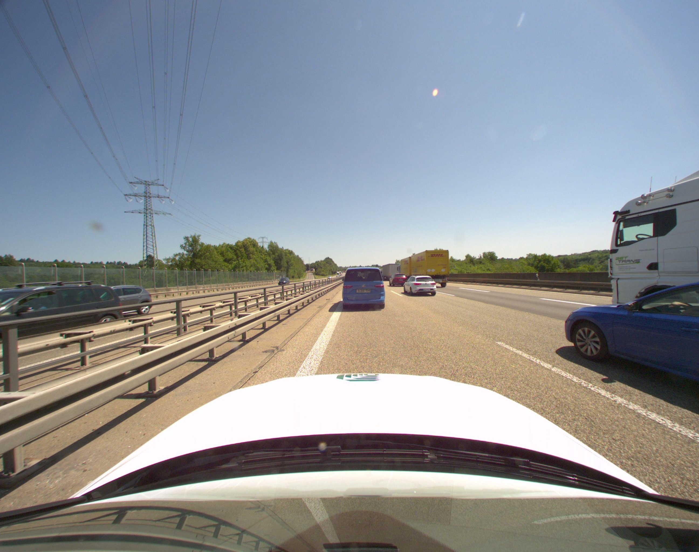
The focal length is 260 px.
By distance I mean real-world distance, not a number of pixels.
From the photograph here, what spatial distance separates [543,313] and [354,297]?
276 inches

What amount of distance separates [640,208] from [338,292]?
18182 mm

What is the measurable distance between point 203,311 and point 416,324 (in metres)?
6.92

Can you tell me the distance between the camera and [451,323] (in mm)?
7819

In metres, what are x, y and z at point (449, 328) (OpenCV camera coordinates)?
(2.62, 1.46, 7.19)

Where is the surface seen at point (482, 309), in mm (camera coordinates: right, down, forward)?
(5241, 1423, 10710)

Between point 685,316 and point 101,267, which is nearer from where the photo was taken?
point 685,316

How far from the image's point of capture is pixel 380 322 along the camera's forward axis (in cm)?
820

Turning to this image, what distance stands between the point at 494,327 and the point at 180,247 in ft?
294

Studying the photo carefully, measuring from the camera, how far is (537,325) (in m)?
7.47

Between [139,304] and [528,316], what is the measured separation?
35.2 ft

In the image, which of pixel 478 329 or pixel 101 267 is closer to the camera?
pixel 478 329

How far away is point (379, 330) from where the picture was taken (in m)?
7.03

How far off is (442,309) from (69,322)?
1221cm

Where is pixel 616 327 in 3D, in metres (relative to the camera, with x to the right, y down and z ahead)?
(4.03, 0.80, 4.02)

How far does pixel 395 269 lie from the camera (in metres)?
59.7

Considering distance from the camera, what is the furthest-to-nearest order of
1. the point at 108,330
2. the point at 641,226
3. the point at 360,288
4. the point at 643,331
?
the point at 360,288
the point at 641,226
the point at 108,330
the point at 643,331

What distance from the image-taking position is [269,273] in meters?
73.0

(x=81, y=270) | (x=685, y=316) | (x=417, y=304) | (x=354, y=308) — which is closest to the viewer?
(x=685, y=316)

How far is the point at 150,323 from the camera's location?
5.93m

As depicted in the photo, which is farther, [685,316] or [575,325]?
[575,325]

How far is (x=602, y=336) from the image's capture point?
4.34 metres

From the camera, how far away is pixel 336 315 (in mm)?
9800
